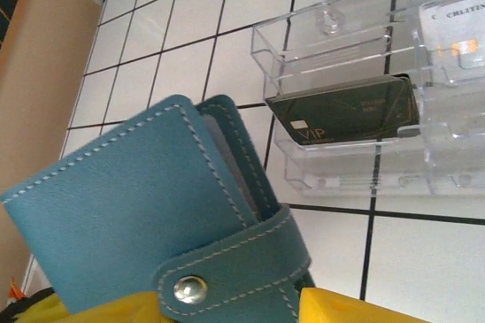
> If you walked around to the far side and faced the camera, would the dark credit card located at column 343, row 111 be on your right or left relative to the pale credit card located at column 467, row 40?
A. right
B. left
A
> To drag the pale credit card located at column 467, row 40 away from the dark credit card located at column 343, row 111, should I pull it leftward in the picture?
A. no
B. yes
A
